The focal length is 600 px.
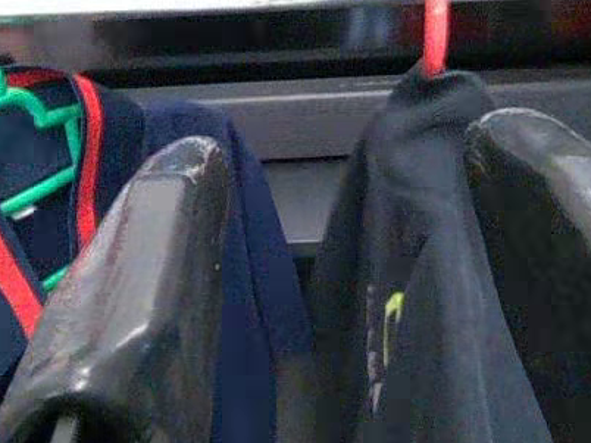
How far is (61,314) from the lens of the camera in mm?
61

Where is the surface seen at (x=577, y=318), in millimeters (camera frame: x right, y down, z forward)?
(32, 11, 69)

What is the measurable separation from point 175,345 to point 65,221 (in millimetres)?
267

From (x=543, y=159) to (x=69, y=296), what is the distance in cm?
5.9

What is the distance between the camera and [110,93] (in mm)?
300

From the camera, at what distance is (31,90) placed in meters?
0.278

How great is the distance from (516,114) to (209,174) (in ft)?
0.157

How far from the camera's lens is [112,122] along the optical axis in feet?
0.991

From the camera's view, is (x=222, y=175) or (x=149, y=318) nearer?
(x=149, y=318)

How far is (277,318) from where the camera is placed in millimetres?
442

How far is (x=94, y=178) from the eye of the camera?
30.4 cm

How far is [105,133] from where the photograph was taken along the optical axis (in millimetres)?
300

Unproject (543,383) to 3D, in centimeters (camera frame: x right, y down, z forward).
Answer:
(3.1, 2.0, 7.8)

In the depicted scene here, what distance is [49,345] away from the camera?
0.059 metres

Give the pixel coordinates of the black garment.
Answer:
[418, 261]

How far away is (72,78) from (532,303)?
26.3cm
